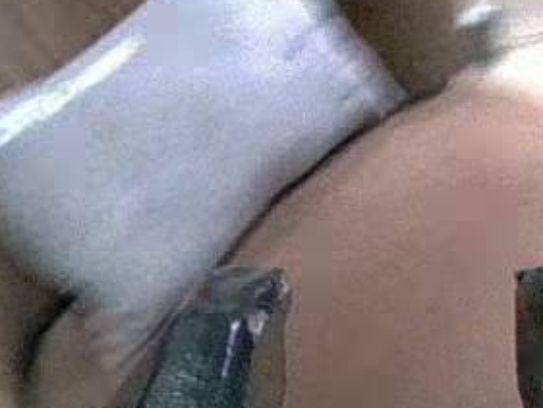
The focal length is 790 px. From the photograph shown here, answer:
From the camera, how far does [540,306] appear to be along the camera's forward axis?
0.292 feet

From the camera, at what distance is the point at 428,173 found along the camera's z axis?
730mm

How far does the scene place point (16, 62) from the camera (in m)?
0.797

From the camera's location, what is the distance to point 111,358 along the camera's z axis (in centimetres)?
68.2

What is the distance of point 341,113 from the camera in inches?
31.04

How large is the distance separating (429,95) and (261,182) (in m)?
0.264

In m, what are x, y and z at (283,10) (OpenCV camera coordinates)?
(0.013, -0.187, 0.773)

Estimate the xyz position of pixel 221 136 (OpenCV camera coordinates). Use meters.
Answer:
(-0.043, -0.059, 0.704)

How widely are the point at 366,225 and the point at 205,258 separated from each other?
0.145 meters

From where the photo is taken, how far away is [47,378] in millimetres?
696

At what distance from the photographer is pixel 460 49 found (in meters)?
0.891

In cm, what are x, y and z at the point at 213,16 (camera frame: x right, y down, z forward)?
(-5.3, -17.5, 75.2)

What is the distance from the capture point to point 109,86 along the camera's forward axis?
700mm

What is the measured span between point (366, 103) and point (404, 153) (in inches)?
2.99

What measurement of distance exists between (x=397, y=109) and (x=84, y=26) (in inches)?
13.46

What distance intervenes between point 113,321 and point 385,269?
23.0 centimetres

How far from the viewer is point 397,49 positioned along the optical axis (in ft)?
2.829
